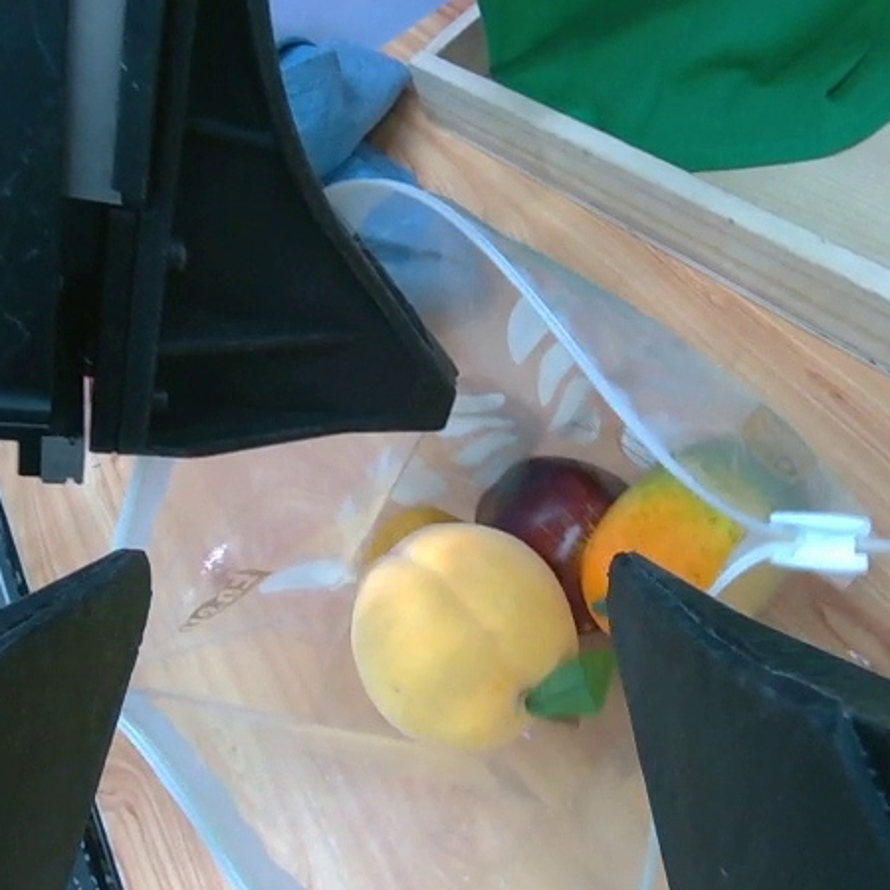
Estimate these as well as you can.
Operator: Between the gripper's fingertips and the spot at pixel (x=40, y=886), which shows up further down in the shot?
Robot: The spot at pixel (x=40, y=886) is further down in the shot.
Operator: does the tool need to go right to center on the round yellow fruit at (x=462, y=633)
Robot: Yep
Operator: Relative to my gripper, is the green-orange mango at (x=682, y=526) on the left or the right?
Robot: Confirmed: right.
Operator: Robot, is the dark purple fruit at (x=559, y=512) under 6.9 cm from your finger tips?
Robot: Nope
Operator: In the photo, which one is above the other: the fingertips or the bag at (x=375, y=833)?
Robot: In the photo, the fingertips are above the bag at (x=375, y=833).
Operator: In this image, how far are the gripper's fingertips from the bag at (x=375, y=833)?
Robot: 26.2 cm from the fingertips.
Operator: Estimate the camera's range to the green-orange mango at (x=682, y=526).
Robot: 25.9 cm or so.
